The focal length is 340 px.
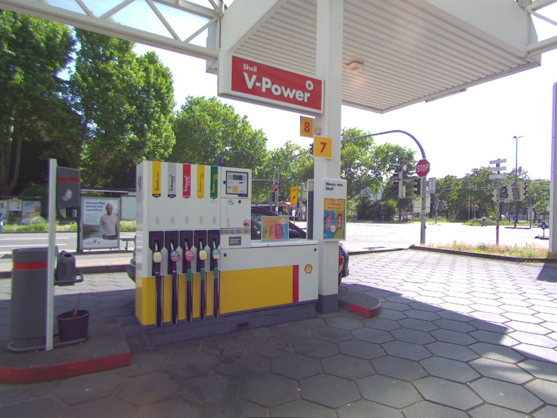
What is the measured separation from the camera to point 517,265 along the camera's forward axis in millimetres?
9752

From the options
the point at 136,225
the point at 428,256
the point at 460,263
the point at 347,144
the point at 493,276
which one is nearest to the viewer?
the point at 136,225

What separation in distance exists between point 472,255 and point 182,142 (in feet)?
162

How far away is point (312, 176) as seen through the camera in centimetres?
513

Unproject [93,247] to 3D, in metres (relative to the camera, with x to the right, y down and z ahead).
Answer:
(-7.35, 1.47, 13.51)

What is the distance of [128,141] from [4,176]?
1311 cm

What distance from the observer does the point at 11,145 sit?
38.7m

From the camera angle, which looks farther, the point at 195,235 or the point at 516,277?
the point at 516,277

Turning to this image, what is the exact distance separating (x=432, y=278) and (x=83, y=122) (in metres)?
36.9

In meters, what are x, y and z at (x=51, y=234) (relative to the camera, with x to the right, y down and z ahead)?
(-12.63, 1.38, 18.90)

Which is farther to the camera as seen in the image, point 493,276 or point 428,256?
point 428,256

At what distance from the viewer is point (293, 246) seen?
4.61 meters

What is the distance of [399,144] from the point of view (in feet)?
222

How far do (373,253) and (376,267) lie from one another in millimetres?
3358

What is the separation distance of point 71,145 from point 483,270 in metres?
37.0

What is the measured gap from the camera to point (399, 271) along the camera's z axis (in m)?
8.63

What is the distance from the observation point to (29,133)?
34.2 m

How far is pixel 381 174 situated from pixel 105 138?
182 ft

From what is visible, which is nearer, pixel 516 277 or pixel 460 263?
pixel 516 277

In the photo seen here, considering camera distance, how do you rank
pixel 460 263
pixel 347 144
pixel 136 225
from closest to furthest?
pixel 136 225, pixel 460 263, pixel 347 144

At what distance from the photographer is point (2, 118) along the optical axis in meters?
32.0

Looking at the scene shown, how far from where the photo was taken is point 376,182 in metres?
74.7

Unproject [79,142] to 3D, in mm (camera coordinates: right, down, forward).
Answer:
(-21478, -6928, 36872)
